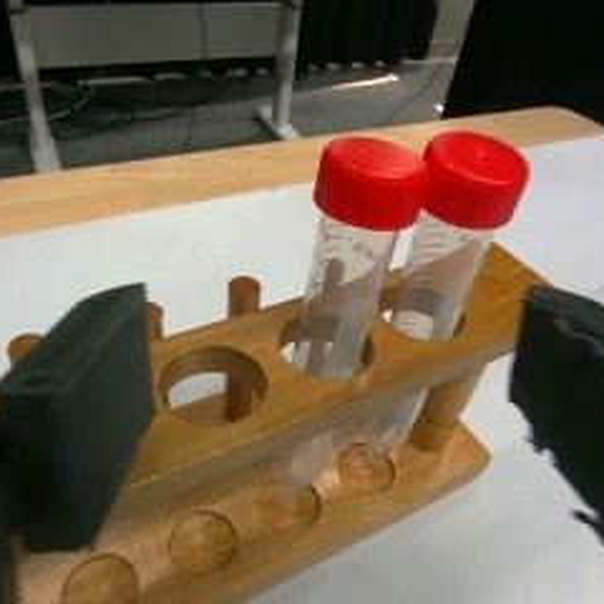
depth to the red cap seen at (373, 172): 3.9 inches.
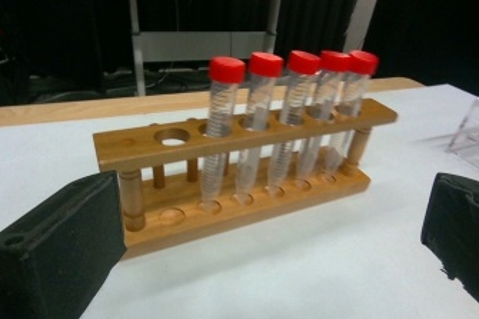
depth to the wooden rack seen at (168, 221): 9.3 inches.
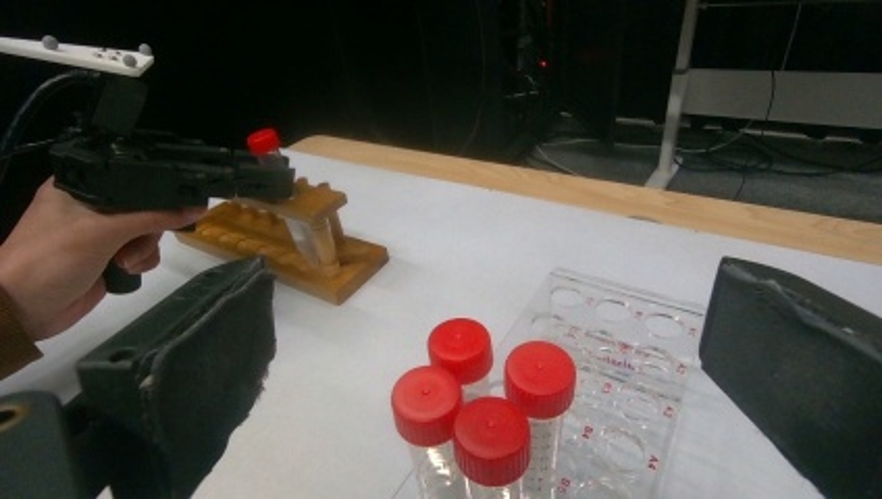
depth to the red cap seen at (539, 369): 5.2 inches.
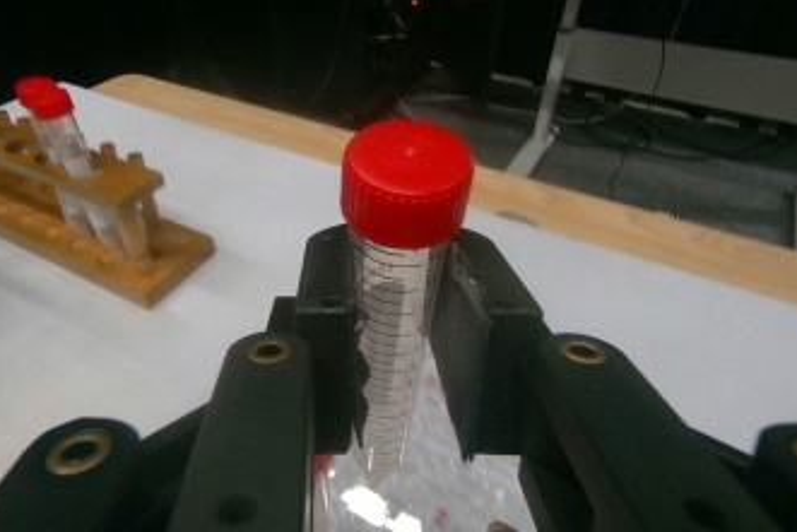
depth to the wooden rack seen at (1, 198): 16.3 inches.
